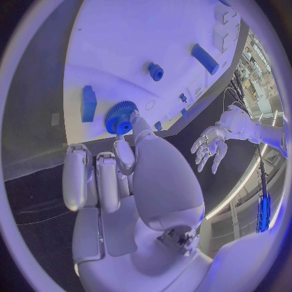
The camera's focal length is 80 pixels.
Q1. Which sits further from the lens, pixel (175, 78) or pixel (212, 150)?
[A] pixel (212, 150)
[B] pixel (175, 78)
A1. A

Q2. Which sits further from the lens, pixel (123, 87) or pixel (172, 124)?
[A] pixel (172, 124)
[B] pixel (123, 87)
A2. A

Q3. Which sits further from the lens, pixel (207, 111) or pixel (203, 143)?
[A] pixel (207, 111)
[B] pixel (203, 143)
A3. A

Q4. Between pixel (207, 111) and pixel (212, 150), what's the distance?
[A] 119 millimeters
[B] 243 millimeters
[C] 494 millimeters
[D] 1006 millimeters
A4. C

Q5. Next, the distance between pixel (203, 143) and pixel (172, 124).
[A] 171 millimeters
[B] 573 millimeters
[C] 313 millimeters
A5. A

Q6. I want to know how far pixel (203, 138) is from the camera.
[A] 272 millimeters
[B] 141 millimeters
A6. A

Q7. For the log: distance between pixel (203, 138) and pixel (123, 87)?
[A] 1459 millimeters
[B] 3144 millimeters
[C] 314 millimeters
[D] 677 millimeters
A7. C

